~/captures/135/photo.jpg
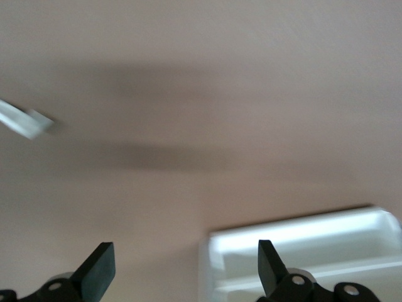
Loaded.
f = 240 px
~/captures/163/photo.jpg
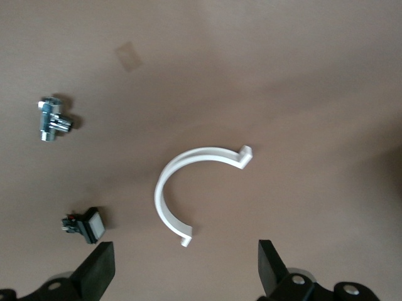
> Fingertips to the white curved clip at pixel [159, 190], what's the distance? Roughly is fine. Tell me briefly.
Something like 201 mm.
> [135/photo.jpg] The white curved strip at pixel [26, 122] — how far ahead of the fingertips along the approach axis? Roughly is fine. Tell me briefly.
134 mm forward.
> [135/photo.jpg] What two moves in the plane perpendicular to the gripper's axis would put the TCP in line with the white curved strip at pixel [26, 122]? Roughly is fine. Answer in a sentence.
Shift it 203 mm left and 88 mm up.
